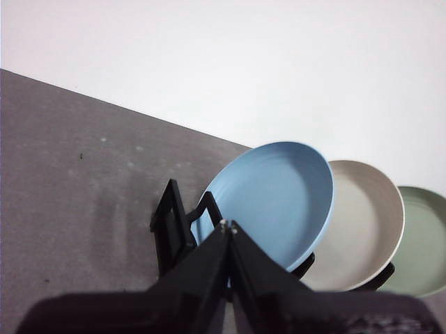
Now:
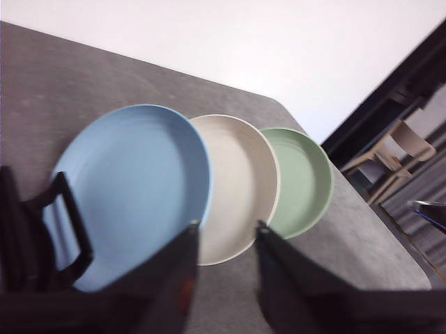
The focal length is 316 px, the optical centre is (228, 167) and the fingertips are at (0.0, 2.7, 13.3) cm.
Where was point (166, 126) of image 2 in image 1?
[294, 160]
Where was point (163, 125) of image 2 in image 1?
[291, 160]
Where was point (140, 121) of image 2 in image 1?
[271, 157]
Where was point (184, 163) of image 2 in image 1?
[308, 191]
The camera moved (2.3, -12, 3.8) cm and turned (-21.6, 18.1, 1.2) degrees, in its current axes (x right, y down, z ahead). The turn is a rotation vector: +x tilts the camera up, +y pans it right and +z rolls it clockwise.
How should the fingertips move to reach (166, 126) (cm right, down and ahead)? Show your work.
Match in image 1: (294, 160)
Lens distortion: small
Without the rotation = (294, 160) rotated by (21.6, -18.1, -1.2) degrees = (192, 33)
Shift in y = 33 - 126 = -93 px
Pixels from centre = 33 - 167 = -134 px
Depth = (focal length * move down - pixels from centre * move ahead) / shift = (316 * (-12) - (-134) * 3.8) / (-93) = (-3792 - (-509.2)) / (-93) = -3282.8 / (-93) = 35.3 cm
Right of the camera = (x - centre x) * depth / focal length = (166 - 228) * 35.3 / 316 = -6.9 cm
Down from the camera = (y - centre y) * depth / focal length = (126 - 167) * 35.3 / 316 = -4.6 cm
From the fingertips = (right, down, depth) - fingertips = (-6.9, -4.6, 35.3) - (0.0, 2.7, 13.3) = (-6.9, -7.3, 22.0) cm
Is that point where the fingertips would close? no
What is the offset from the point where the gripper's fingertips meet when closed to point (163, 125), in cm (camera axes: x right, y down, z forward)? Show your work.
Match in image 1: (291, 160)
Lens distortion: small
Without the rotation = (291, 160) rotated by (21.6, -18.1, -1.2) degrees = (188, 33)
Shift in y = 33 - 125 = -92 px
Pixels from centre = 33 - 167 = -134 px
Depth = (focal length * move down - pixels from centre * move ahead) / shift = (316 * (-12) - (-134) * 3.8) / (-92) = (-3792 - (-509.2)) / (-92) = -3282.8 / (-92) = 35.7 cm
Right of the camera = (x - centre x) * depth / focal length = (163 - 228) * 35.7 / 316 = -7.3 cm
Down from the camera = (y - centre y) * depth / focal length = (125 - 167) * 35.7 / 316 = -4.7 cm
From the fingertips = (right, down, depth) - fingertips = (-7.3, -4.7, 35.7) - (0.0, 2.7, 13.3) = (-7.3, -7.4, 22.4) cm
Is that point where the fingertips would close? no
